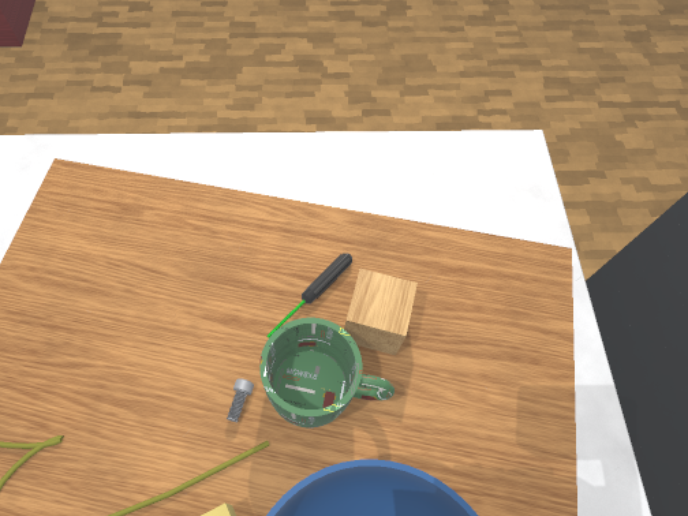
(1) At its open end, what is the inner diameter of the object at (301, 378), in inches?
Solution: 2.6
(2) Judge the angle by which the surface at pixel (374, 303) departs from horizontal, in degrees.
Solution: 0
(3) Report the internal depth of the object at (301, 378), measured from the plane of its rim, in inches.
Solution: 2.3
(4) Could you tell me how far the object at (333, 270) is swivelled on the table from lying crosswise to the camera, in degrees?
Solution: 50
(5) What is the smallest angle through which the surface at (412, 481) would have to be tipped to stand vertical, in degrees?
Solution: 7
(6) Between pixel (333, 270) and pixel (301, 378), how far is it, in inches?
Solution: 4.1
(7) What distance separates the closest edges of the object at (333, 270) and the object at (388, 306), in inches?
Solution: 0.8
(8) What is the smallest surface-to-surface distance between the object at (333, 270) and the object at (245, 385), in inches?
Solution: 1.7
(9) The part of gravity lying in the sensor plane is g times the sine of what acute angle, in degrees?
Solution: 30
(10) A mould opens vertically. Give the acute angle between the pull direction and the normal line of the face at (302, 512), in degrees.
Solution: 62
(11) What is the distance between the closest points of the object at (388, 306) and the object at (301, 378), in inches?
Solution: 0.5
